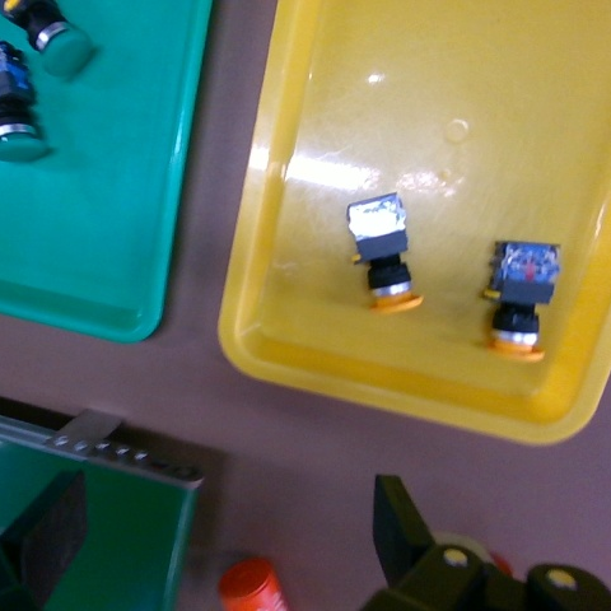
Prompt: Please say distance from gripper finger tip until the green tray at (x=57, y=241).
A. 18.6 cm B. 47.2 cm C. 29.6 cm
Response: C

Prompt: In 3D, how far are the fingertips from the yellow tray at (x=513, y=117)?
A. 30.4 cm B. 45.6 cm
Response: A

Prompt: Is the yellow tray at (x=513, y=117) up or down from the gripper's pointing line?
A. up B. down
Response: A

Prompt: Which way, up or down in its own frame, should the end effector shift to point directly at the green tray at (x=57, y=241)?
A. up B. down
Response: A

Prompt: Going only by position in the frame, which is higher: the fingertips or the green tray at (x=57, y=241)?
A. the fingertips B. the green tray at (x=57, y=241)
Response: B

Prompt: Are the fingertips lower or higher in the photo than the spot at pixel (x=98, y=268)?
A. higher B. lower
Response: B

